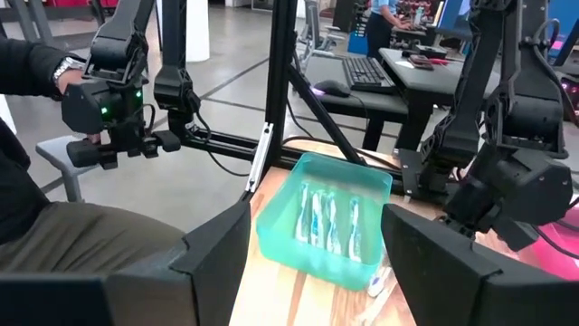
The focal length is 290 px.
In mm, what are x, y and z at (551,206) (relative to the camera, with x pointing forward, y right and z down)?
(319, 287, 47)

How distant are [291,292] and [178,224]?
1.358 metres

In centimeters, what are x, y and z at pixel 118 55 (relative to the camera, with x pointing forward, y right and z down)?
(43.1, -25.2, -16.0)

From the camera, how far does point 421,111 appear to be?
93.9 cm

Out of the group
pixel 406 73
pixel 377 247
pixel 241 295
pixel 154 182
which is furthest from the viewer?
pixel 154 182

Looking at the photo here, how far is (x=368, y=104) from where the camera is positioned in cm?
94.2

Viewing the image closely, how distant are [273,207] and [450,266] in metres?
0.442

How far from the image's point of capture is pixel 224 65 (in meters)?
4.101

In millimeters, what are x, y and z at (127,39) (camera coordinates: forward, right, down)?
(438, -243, -187)

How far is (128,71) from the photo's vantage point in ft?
1.438

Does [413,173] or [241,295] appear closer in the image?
[241,295]

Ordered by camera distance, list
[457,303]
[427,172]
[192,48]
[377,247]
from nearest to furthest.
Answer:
[457,303]
[377,247]
[427,172]
[192,48]

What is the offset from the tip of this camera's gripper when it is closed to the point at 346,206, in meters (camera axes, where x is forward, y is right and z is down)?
(0.467, 0.103, 0.063)

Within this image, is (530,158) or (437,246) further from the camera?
(530,158)

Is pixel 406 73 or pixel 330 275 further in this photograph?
pixel 406 73

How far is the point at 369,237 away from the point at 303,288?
6.11 inches

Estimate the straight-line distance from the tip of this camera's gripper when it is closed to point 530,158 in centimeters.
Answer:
34.0

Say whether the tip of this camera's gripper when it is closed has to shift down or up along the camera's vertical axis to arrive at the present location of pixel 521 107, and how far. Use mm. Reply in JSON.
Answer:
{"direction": "up", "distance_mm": 86}

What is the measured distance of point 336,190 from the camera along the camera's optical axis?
2.011 feet

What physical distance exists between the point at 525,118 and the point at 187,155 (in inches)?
83.60

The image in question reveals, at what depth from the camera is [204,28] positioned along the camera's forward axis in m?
3.981

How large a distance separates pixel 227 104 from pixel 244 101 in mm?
197

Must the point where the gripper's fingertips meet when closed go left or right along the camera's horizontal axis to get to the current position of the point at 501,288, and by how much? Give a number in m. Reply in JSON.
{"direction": "right", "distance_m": 0.029}

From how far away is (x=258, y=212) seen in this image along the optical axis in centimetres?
54.7

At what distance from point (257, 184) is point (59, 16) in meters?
4.289

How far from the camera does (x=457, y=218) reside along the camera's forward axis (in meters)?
0.437

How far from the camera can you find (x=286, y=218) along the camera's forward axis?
0.536 meters
